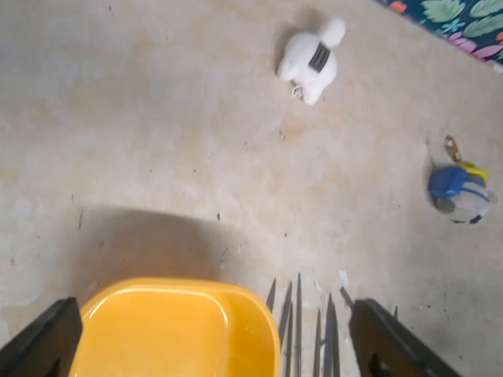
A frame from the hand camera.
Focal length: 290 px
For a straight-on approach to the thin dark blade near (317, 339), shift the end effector 10.6 cm to the right and 23.4 cm down.
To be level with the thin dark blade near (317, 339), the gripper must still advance 13.5 cm.
